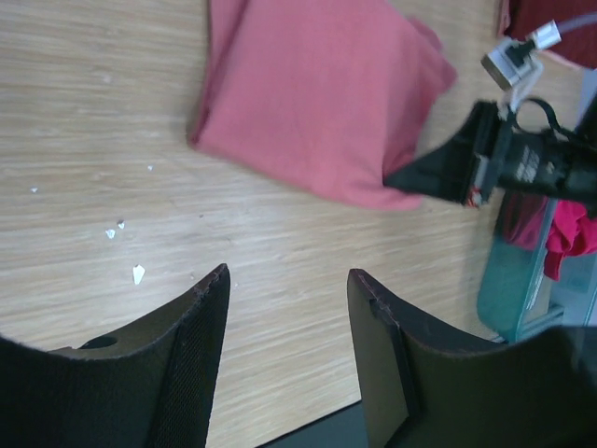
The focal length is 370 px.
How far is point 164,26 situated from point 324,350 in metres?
0.366

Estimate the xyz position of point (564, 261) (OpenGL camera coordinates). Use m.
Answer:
(0.515, -0.069, -0.702)

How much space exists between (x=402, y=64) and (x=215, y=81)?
0.214m

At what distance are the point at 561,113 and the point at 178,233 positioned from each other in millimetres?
673

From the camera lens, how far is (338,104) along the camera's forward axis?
0.367m

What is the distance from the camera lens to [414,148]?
42.9 centimetres

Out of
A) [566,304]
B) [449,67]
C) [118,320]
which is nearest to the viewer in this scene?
[118,320]

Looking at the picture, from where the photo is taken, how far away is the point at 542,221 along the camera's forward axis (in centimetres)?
50.6

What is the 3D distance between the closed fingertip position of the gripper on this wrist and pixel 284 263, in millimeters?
236

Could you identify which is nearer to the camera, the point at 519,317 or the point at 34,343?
the point at 34,343

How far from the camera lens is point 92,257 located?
28.8 cm

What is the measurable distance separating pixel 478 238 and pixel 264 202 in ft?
1.231

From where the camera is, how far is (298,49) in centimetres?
33.8

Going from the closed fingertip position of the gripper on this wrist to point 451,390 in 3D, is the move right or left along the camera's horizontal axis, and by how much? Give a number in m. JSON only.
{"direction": "right", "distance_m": 0.026}

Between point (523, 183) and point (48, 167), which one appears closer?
point (48, 167)

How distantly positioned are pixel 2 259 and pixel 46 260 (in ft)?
0.085

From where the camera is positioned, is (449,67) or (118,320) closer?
(118,320)

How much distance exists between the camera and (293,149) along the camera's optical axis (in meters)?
0.352

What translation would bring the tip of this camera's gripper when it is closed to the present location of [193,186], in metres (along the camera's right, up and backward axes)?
(-0.089, 0.053, -0.172)

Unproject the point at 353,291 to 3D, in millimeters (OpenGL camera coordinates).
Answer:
(19, -24, -132)

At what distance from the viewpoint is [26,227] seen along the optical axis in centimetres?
26.2

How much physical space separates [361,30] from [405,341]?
0.368 metres

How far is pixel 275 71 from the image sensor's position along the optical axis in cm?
33.0

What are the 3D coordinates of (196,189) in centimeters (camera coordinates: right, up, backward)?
(-9.1, 3.2, -32.2)

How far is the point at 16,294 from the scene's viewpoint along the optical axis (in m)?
0.266

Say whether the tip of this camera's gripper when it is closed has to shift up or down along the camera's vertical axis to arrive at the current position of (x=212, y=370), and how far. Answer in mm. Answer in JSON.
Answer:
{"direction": "down", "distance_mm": 27}

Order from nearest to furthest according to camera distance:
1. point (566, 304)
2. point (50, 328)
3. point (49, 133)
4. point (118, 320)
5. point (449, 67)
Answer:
1. point (49, 133)
2. point (50, 328)
3. point (118, 320)
4. point (449, 67)
5. point (566, 304)
